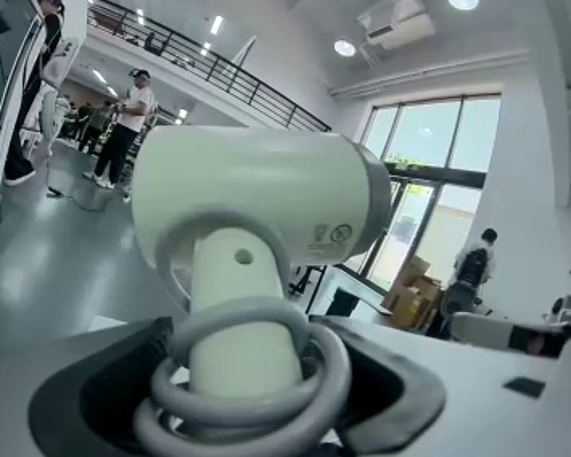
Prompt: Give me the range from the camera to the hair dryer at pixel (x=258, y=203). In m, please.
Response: 0.10 meters.

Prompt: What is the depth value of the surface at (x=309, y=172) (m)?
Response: 0.11 meters.

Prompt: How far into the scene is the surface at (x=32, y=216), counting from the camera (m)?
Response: 1.01 meters.

